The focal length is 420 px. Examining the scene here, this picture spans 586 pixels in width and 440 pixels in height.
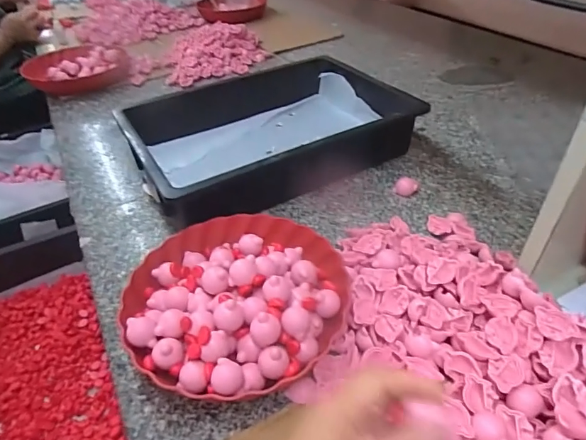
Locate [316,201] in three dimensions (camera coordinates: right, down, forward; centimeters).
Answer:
(3.6, -2.8, 63.5)

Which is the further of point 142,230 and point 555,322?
point 142,230

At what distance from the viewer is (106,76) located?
98.6 cm

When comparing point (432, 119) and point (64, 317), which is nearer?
point (64, 317)

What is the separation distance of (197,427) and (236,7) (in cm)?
129.7

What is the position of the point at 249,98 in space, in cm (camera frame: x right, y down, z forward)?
(-8.6, -23.9, 81.9)

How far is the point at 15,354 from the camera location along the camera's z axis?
711mm

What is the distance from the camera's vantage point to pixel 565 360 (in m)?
0.359

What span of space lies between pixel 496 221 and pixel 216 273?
1.309 feet

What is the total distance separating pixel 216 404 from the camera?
402mm

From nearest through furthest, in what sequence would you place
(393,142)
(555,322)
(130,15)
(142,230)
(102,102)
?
(555,322), (142,230), (393,142), (102,102), (130,15)

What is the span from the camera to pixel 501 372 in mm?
367

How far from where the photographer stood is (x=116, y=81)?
989 millimetres

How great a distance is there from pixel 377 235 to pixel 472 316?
0.473 feet

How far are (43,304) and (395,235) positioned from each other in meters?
0.649

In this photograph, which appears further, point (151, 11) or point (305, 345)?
point (151, 11)

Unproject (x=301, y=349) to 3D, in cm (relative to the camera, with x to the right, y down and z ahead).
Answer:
(0.8, 12.4, 39.8)

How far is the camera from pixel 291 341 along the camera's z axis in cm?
39.5

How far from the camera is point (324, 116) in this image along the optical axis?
0.828m

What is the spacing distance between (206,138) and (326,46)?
542mm

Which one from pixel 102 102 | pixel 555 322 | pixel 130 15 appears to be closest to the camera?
pixel 555 322

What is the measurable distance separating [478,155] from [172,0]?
1.261m

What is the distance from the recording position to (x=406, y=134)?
0.695 m
